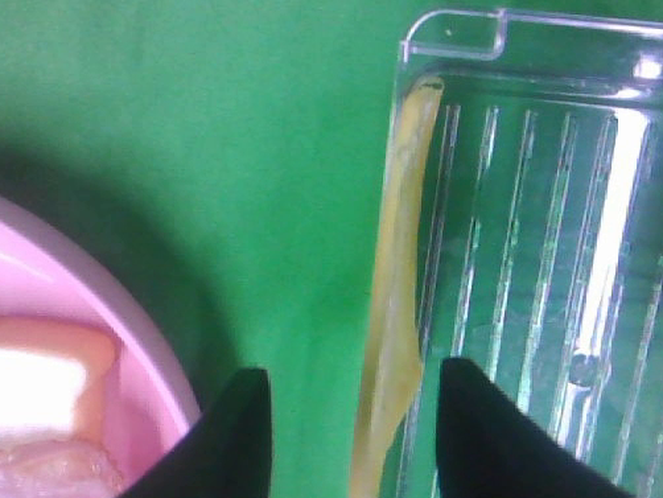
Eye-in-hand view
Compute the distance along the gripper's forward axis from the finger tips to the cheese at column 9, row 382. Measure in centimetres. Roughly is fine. 6cm
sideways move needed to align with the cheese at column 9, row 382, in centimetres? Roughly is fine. left: 9cm
